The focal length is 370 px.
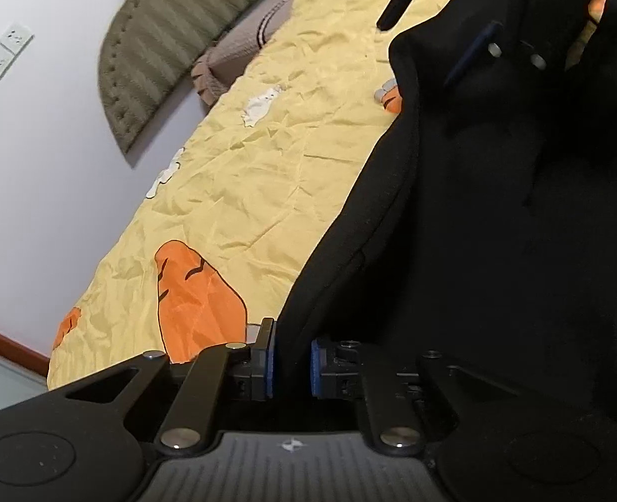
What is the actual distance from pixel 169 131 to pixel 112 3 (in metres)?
0.493

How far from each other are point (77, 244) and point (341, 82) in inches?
40.25

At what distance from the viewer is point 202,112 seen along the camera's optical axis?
1.161 metres

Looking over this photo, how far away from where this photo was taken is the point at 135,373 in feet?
0.272

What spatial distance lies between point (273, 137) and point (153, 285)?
7.90 inches

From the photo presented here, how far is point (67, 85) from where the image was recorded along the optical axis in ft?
2.907

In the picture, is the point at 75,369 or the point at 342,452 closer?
the point at 342,452

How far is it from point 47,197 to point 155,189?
69.0 cm

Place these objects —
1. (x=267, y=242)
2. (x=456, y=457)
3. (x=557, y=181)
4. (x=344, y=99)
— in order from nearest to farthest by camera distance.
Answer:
1. (x=456, y=457)
2. (x=557, y=181)
3. (x=267, y=242)
4. (x=344, y=99)

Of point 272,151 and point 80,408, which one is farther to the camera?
point 272,151

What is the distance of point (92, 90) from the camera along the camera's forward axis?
939 millimetres

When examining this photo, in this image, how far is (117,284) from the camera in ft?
1.419

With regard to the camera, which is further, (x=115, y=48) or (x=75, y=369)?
(x=115, y=48)

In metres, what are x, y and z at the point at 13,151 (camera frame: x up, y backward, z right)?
(0.291, -0.833, -0.873)

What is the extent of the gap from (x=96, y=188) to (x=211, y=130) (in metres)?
0.734

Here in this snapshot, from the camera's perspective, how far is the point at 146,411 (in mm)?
71

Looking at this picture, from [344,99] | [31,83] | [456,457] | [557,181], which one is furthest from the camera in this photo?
[31,83]

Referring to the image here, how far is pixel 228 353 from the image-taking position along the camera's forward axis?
0.101m

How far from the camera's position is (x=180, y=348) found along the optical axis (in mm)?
286

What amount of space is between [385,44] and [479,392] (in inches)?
14.58

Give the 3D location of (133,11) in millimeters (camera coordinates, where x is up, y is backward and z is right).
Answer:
(744, -903, -538)

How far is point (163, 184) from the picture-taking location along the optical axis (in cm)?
52.3

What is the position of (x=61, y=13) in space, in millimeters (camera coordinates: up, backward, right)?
(732, -798, -757)
